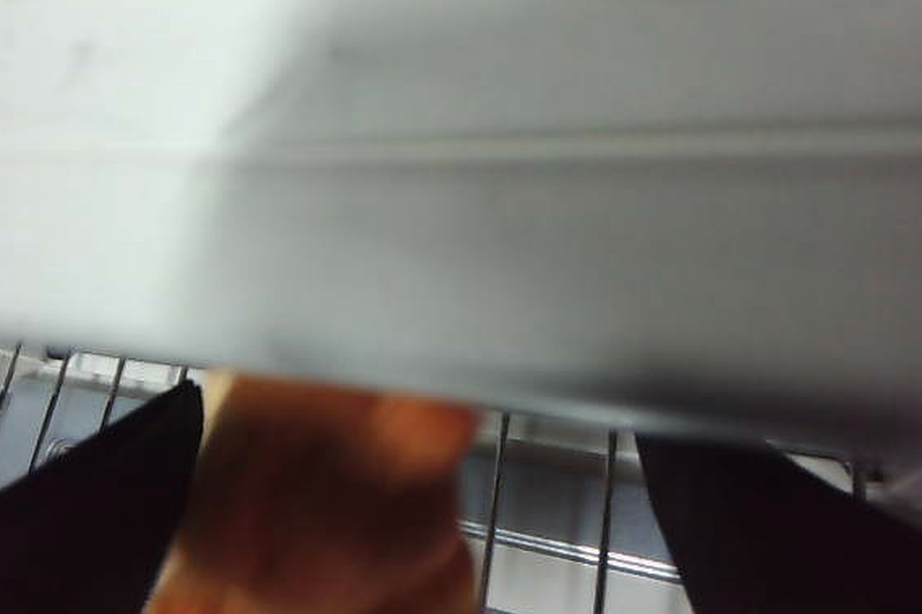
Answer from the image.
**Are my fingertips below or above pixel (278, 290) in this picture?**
below

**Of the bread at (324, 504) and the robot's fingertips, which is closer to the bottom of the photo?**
the bread at (324, 504)

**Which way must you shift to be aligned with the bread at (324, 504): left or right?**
left

